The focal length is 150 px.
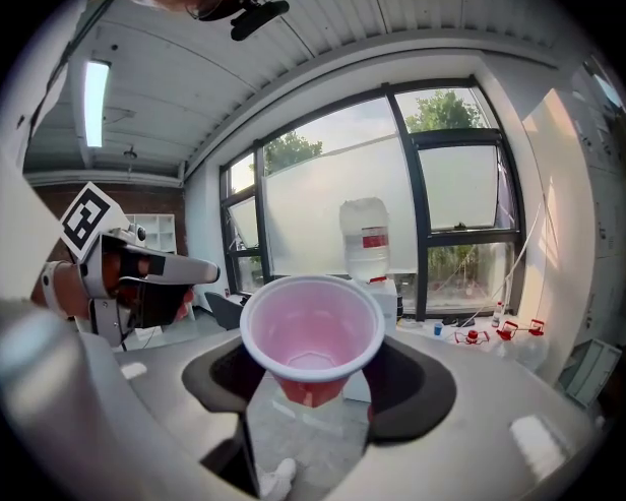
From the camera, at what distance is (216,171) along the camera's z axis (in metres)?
2.166

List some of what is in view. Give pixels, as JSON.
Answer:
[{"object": "water dispenser", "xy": [366, 244]}]

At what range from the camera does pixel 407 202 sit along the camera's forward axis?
44.74 inches

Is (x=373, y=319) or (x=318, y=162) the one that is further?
(x=318, y=162)

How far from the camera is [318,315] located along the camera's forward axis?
0.321ft

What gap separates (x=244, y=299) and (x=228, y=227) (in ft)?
3.926

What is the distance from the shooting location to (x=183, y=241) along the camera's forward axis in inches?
98.51

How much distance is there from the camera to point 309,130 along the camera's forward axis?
1.476 meters

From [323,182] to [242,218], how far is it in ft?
4.399

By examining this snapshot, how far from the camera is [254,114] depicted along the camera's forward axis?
4.553 feet

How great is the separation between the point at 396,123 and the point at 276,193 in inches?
56.86

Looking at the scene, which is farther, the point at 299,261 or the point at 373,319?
the point at 299,261

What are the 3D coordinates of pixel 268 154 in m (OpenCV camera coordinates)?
(-0.579, -1.254, 1.785)

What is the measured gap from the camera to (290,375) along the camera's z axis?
4.4 cm

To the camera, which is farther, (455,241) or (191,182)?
(191,182)

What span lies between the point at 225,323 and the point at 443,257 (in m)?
1.968

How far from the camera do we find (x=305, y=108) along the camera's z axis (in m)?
1.320

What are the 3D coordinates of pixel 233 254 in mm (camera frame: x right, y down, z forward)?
(-1242, 63, 2235)
